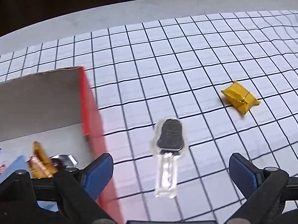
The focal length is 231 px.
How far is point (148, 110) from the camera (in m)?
0.34
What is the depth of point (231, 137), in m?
0.32
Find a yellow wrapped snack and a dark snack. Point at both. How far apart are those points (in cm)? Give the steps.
Yellow wrapped snack: pixel (240, 97), depth ≈ 33.9 cm
Dark snack: pixel (170, 143), depth ≈ 30.3 cm
Offset across the image ≈ 12.3 cm
Depth offset = 33.9 - 30.3 = 3.6 cm
Straight-line distance = √(offset across the image² + depth offset²) = √(12.3² + 3.6²) = 12.8 cm
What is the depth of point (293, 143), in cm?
31.5
